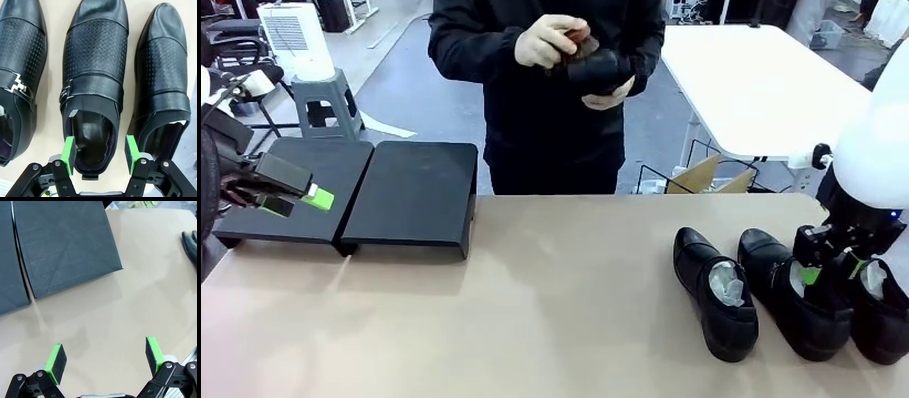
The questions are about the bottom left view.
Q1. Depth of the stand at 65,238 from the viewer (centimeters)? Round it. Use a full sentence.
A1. The z-distance from the camera to the stand at 65,238 is 30 cm.

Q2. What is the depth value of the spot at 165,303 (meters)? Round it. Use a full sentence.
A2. Measured from the camera, the spot at 165,303 is 0.46 m away.

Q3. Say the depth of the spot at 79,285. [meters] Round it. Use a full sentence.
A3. The spot at 79,285 is at a depth of 0.38 m.

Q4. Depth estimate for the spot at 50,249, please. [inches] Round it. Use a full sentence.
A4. From the lens, the spot at 50,249 is about 11 in away.

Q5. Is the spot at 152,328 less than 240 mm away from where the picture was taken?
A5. no

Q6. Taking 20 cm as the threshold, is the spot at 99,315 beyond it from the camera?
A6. yes

